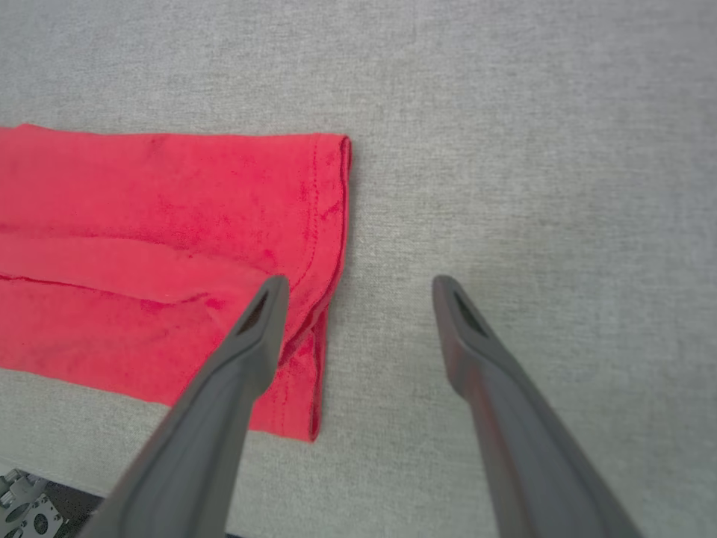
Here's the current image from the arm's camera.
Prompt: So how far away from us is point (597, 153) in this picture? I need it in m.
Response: approx. 0.156 m

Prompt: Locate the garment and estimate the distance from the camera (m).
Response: (140, 223), 0.197 m

